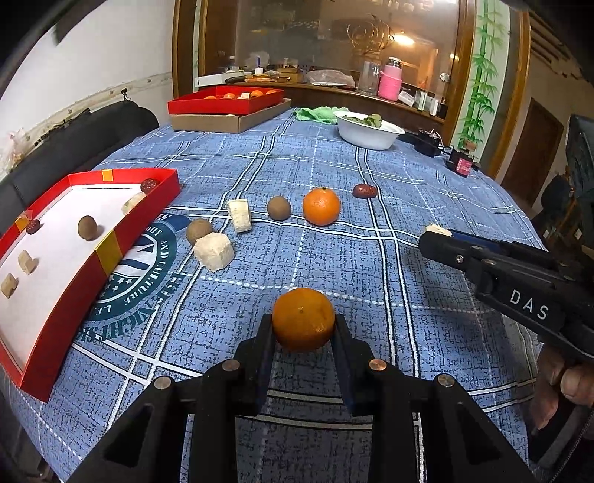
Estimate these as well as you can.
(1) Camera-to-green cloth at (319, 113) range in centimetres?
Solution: about 51.3 centimeters
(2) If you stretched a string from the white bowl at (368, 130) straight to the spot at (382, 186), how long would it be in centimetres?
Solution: about 15.2 centimeters
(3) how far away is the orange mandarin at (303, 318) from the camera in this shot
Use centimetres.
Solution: about 10.3 centimeters
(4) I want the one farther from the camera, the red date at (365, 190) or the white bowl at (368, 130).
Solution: the white bowl
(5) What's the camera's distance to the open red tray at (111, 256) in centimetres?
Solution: about 14.0 centimeters
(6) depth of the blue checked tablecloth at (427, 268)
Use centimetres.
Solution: about 18.1 centimeters
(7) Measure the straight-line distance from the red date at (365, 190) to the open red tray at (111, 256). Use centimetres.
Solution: about 26.4 centimeters
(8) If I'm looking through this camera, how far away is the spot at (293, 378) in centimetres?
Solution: about 11.3 centimeters
